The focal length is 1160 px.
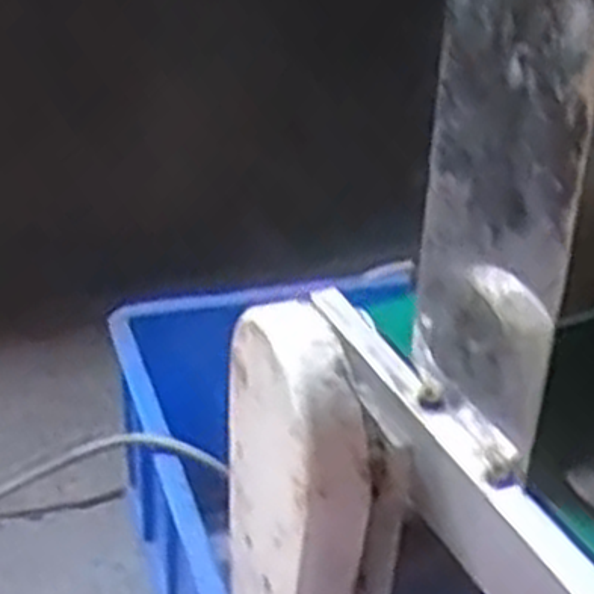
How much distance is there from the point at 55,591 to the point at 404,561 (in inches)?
20.99

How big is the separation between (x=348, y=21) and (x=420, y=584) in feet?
2.876

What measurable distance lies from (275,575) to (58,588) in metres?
0.486

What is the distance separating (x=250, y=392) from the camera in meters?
0.568

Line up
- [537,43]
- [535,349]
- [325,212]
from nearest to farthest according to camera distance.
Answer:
[537,43], [535,349], [325,212]

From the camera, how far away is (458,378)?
49.9cm

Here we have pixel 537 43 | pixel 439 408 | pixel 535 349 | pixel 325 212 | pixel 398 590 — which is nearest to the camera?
pixel 537 43

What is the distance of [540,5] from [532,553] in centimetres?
20.9

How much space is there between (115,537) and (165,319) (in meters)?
0.216

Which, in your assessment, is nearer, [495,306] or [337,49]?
[495,306]

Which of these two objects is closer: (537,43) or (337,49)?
(537,43)

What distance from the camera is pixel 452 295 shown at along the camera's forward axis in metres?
0.492

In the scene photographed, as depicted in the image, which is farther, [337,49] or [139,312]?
[337,49]

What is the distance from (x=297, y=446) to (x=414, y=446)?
5.4cm

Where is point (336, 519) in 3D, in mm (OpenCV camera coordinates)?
(17, 98, 509)

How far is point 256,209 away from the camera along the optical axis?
1.457 metres

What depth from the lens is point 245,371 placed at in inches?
22.16

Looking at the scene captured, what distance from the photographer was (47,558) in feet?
3.437

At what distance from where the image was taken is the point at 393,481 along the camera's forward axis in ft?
1.734

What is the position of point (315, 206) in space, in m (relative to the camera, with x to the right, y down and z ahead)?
(0.022, -0.114, 1.492)

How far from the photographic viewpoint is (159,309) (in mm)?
1013

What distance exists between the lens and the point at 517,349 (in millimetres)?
457

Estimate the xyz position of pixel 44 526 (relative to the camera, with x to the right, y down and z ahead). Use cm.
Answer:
(-23.9, 21.7, 108.2)
